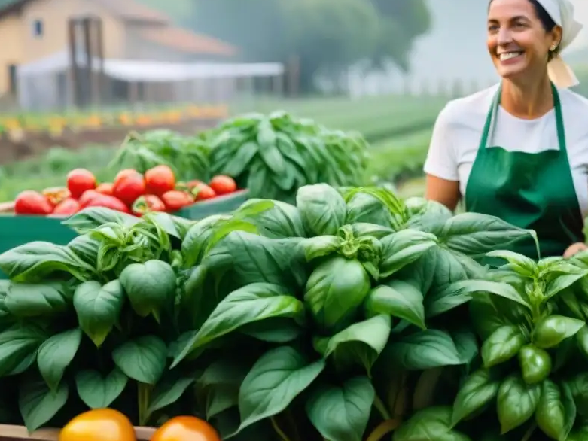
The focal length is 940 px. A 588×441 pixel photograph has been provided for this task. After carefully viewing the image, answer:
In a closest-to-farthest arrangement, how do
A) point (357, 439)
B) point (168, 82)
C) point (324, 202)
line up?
point (357, 439), point (324, 202), point (168, 82)

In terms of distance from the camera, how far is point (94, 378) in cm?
143

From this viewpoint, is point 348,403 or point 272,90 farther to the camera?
point 272,90

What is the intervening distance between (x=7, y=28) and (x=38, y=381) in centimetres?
461

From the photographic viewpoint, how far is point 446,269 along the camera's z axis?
131 cm

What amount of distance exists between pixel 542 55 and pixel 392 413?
1190 mm

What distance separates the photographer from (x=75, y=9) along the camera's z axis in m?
5.81

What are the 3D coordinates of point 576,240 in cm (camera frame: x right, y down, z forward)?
(70, 5, 231)

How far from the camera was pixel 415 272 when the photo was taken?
1298 mm

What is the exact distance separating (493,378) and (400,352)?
0.13m

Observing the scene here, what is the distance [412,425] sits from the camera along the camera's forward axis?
124 centimetres

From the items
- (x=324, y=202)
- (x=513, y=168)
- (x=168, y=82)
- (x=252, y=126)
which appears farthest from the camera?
(x=168, y=82)

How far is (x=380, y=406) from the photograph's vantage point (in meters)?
1.29

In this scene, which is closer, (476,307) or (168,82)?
(476,307)

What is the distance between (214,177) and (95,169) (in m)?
2.64

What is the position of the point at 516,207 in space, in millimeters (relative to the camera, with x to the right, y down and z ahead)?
(541, -32, 2276)

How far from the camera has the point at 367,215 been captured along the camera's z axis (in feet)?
4.65

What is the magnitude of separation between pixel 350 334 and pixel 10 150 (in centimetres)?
418

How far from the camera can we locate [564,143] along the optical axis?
88.8 inches

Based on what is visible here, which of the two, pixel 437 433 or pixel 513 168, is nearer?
pixel 437 433

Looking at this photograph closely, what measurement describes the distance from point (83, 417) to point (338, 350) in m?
0.40

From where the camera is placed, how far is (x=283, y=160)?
280cm

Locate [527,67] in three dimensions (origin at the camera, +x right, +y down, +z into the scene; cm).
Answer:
(54, -36, 218)
